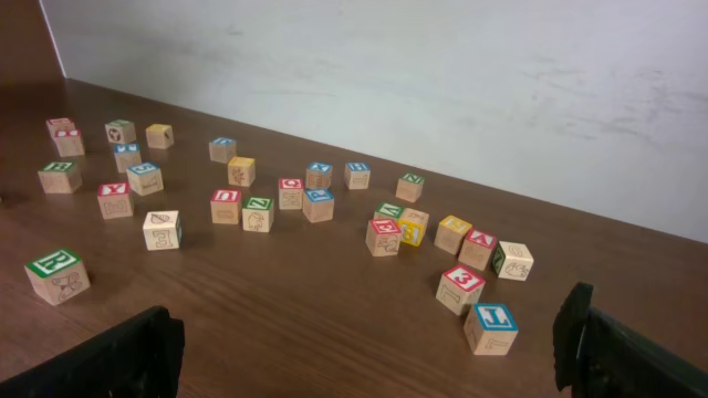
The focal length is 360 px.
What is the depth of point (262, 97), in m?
0.701
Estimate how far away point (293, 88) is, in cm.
66.8
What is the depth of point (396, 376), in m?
0.276
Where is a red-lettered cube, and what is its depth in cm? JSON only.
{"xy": [384, 230], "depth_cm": 39.5}
